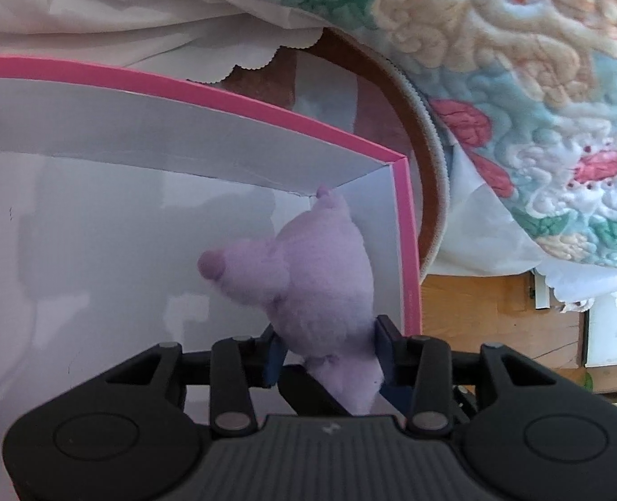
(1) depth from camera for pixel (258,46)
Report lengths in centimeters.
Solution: That's 19.7 cm.
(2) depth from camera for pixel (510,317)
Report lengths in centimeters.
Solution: That's 56.5 cm.
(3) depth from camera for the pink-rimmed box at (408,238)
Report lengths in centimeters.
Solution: That's 20.7 cm.
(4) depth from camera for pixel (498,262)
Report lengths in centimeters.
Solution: That's 31.2 cm.
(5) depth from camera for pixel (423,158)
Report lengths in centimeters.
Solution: That's 23.1 cm.
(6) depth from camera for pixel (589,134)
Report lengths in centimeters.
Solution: That's 13.4 cm.
